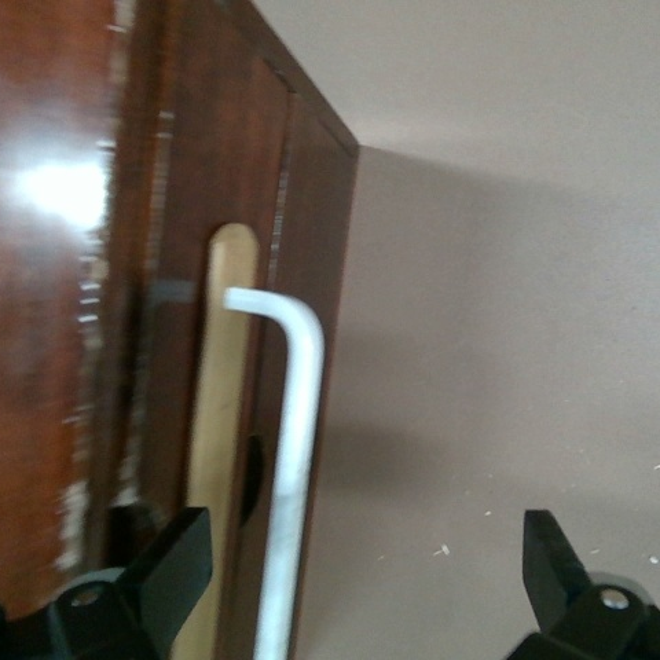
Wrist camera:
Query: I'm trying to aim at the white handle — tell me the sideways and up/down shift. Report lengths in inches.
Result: 0.8 left; 2.7 up
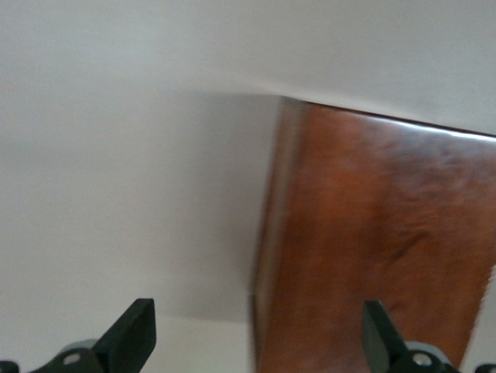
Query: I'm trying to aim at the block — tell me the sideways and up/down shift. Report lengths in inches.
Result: 5.0 right; 0.7 up
